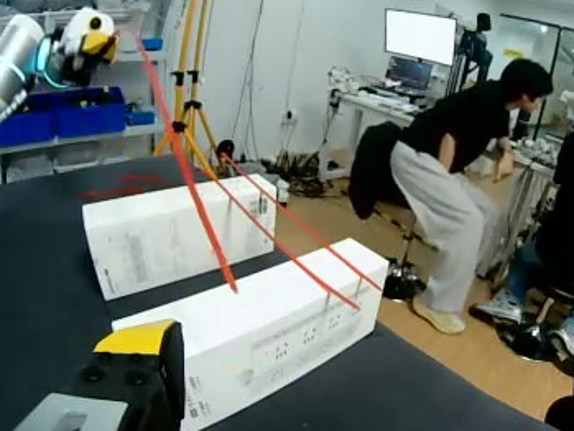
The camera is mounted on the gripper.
[request] How much distance separates the camera from the point at x=173, y=217? No need to be exact.
[reply] about 43 cm
[request] If I'm looking through this camera, how far away is the point at x=122, y=83? No need to be exact.
[reply] about 211 cm
[request] depth check: the point at x=359, y=413 vs the point at x=342, y=324, which is farther
[reply] the point at x=342, y=324
